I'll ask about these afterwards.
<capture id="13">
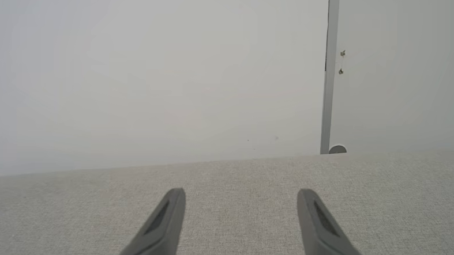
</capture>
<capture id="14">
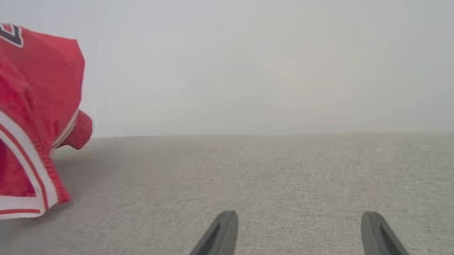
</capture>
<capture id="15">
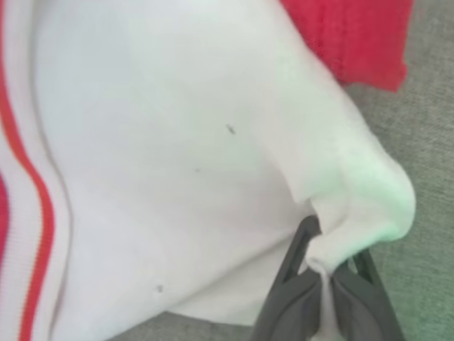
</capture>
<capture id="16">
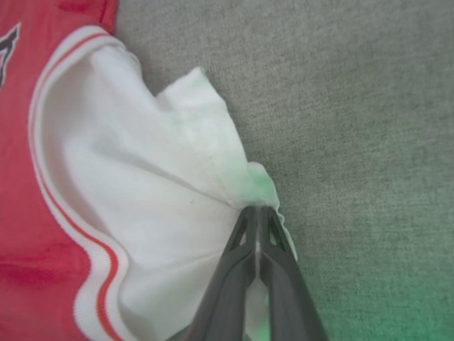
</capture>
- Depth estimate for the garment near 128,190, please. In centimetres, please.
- 10.3 cm
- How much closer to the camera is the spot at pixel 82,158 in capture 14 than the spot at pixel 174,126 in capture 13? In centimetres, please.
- 22.0 cm
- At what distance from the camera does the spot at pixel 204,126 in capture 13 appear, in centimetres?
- 64.9 cm
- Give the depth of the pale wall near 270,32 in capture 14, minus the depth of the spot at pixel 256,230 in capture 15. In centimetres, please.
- 42.3 cm
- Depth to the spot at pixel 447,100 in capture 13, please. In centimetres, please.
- 65.1 cm
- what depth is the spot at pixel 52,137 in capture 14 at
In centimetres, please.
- 30.7 cm
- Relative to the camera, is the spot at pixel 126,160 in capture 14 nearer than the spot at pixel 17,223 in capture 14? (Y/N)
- N
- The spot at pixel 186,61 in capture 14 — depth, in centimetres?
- 60.9 cm
